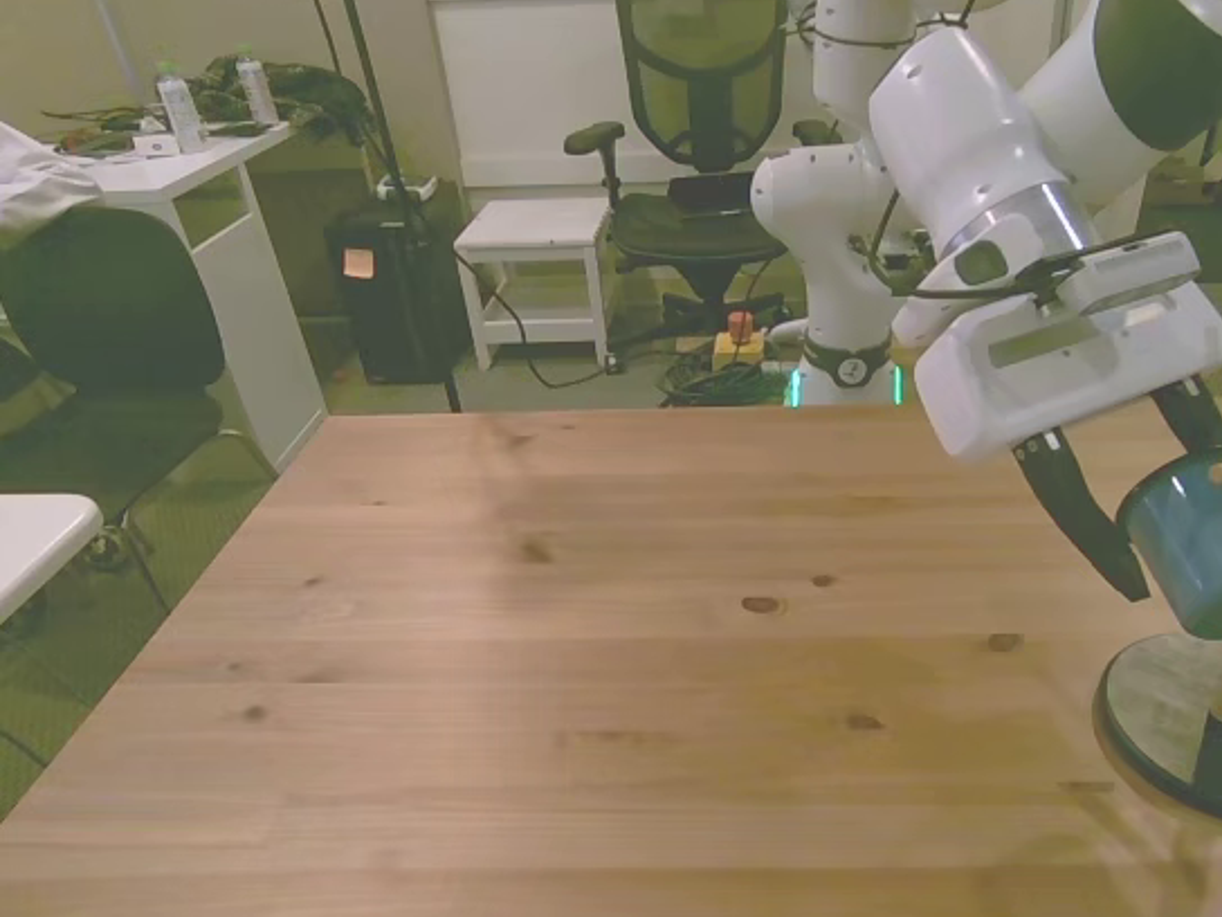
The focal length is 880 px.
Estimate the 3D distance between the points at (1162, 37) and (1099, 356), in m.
0.176
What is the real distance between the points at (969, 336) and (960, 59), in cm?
17.5
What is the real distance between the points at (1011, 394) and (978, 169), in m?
0.136
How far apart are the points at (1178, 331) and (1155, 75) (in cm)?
14.2
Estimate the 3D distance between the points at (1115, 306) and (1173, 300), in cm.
4.2
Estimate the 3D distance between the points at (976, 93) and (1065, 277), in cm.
12.0
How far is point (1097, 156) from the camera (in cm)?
53.5
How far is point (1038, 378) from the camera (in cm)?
47.8
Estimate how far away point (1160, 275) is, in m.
0.527
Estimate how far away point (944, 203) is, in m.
0.518
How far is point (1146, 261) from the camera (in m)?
0.528
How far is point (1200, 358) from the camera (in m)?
0.512
